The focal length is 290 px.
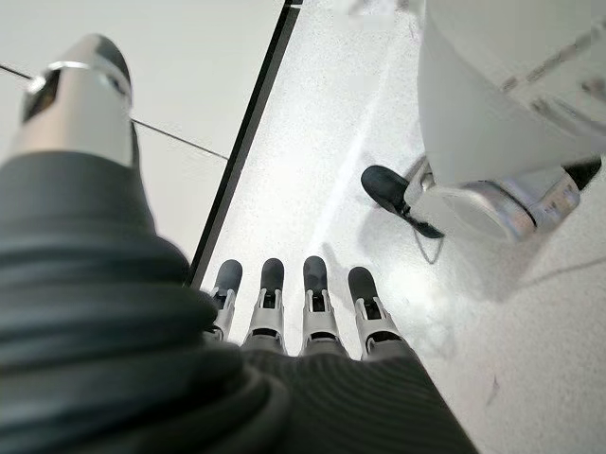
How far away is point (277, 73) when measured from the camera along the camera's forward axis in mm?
678

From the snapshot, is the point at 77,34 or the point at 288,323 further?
the point at 288,323

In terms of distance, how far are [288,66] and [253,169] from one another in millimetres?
241

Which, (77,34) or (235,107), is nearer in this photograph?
(77,34)

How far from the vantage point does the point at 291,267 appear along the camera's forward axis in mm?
652

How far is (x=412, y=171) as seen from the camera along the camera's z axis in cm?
56.5

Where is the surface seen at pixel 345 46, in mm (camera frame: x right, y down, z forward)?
(132, -338, 621)

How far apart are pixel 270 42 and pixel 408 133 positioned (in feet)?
1.08

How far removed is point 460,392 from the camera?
1.735ft

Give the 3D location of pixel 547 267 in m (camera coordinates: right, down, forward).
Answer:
(0.425, 0.090, 0.485)

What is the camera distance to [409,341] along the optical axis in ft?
1.84

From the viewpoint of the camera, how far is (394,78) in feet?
1.92

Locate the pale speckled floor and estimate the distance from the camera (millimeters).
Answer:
[332,143], 623 millimeters

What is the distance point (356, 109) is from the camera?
60.8 cm

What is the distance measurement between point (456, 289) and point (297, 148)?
40.7 centimetres

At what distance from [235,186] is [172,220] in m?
0.19

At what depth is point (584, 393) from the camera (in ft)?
1.51
